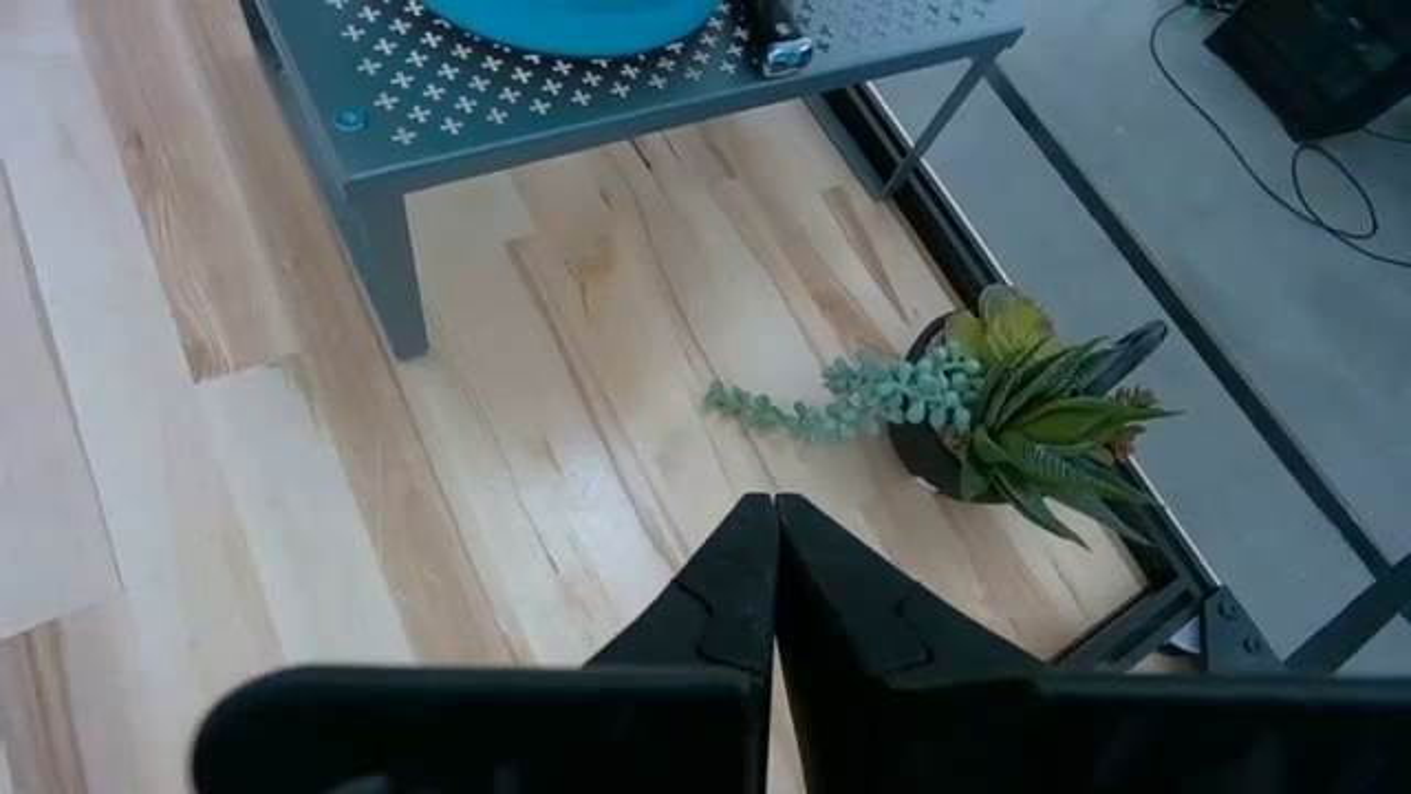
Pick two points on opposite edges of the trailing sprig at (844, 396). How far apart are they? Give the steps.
Real size ≈ 4.0 cm
Edge pixels: (842, 361), (847, 438)
Size in pixels = sqrt((847 - 842)^2 + (438 - 361)^2) = 77 px
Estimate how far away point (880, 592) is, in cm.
7.2
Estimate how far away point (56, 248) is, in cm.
32.6
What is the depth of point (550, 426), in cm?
35.3
